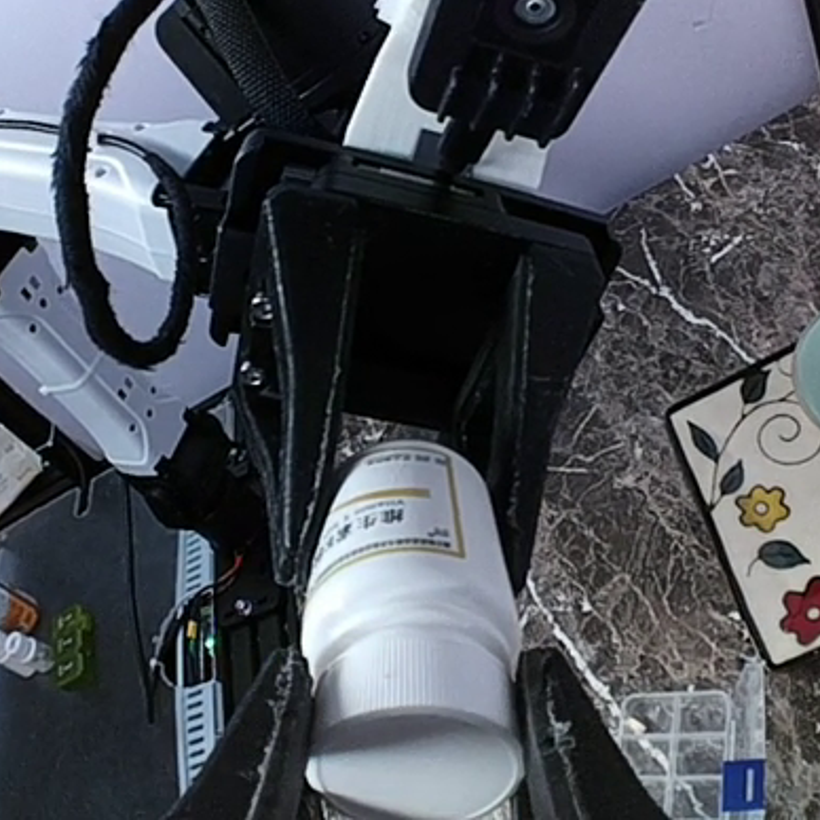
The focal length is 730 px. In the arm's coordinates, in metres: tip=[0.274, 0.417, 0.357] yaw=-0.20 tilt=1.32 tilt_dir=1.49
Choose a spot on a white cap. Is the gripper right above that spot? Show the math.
White cap: pixel (417, 730)
Where the gripper would land: (416, 682)
Error right in the image ≈ 0.006 m
Error up in the image ≈ -0.011 m
Image right, in the arm's axes = (cos(yaw), sin(yaw)) = (cos(-0.20), sin(-0.20)) = (0.980, -0.199)
Image up, in the arm's axes = (-sin(yaw), cos(yaw)) = (0.199, 0.980)
Move = error right * image right + error up * image up = 0.006 * (0.980, -0.199) + (-0.011) * (0.199, 0.980) = (0.004, -0.012) m
Goal = tip + move = (0.274, 0.417) + (0.004, -0.012) = (0.278, 0.405) m
Distance to move = sqrt(0.004^2 + (-0.012)^2) = 0.013 m
Lined up (within 0.02 m)? 0.013 < 0.02, so yes
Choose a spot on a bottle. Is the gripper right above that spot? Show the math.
Bottle: pixel (413, 639)
Where the gripper would land: (416, 682)
Error right in the image ≈ 0.006 m
Error up in the image ≈ 0.002 m
Image right, in the arm's axes = (cos(yaw), sin(yaw)) = (cos(-0.20), sin(-0.20)) = (0.980, -0.199)
Image up, in the arm's axes = (-sin(yaw), cos(yaw)) = (0.199, 0.980)
Move = error right * image right + error up * image up = 0.006 * (0.980, -0.199) + 0.002 * (0.199, 0.980) = (0.006, 0.001) m
Goal = tip + move = (0.274, 0.417) + (0.006, 0.001) = (0.280, 0.418) m
Distance to move = sqrt(0.006^2 + 0.001^2) = 0.006 m
Lined up (within 0.02 m)? 0.006 < 0.02, so yes
